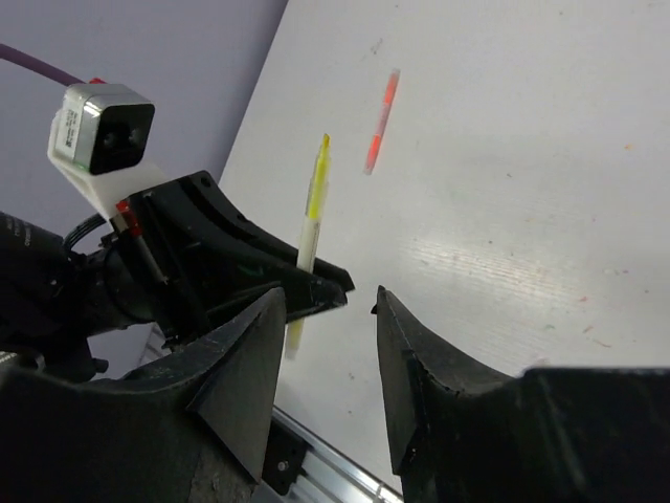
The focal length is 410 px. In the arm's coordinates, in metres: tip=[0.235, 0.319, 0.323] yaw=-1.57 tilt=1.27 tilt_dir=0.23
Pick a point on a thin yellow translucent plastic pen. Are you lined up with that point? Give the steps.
Thin yellow translucent plastic pen: pixel (321, 167)
Where the gripper would land if lowered vertically: (530, 353)
Gap right in the picture ≈ -0.031 m
Gap up in the picture ≈ 0.079 m
Picture right, in the arm's axes = (cos(yaw), sin(yaw)) = (cos(-1.57), sin(-1.57)) = (0.001, -1.000)
Picture up, in the arm's axes = (-sin(yaw), cos(yaw)) = (1.000, 0.001)
Move = gap right * picture right + gap up * picture up = -0.031 * (0.001, -1.000) + 0.079 * (1.000, 0.001) = (0.079, 0.031) m
New position = tip + move = (0.235, 0.319) + (0.079, 0.031) = (0.314, 0.350) m
Distance to move = sqrt(0.079^2 + 0.031^2) = 0.085 m
Lined up (within 0.02 m)? 0.085 >= 0.02, so no
